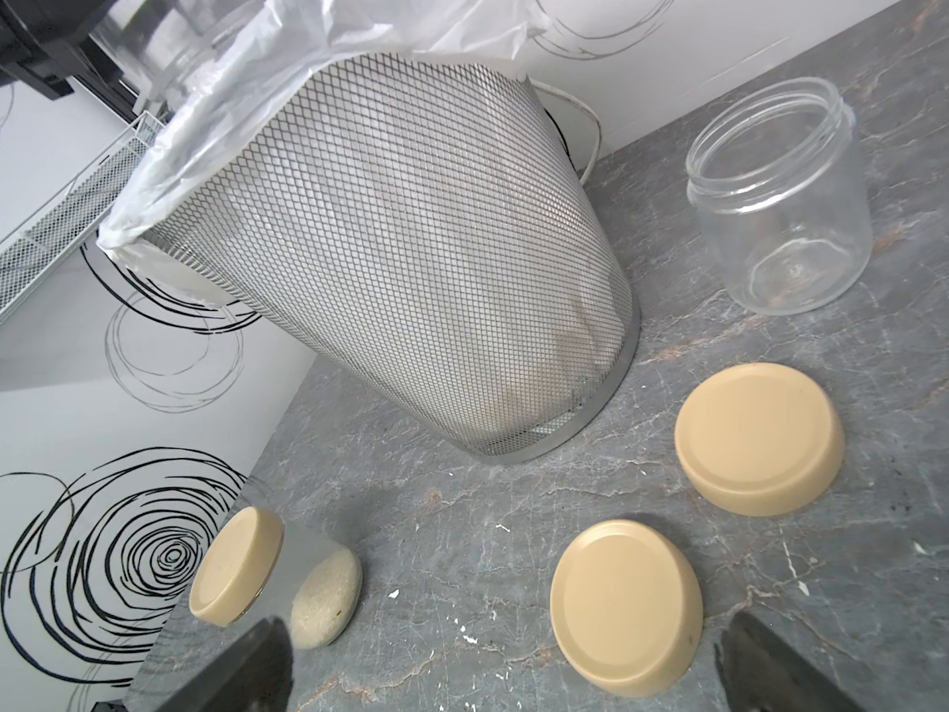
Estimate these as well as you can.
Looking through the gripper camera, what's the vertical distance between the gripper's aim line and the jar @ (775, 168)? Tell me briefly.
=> Roughly 7.9 cm up.
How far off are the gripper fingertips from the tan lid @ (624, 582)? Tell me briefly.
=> 17.1 cm away.
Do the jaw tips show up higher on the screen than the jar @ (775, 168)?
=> No.
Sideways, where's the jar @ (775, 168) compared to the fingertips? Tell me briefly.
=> Something like 13.1 cm right.
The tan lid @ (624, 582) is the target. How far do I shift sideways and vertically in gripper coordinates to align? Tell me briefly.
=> Shift 6.3 cm right and 11.3 cm down.
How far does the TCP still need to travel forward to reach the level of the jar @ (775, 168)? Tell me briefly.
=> Close to 18.2 cm.
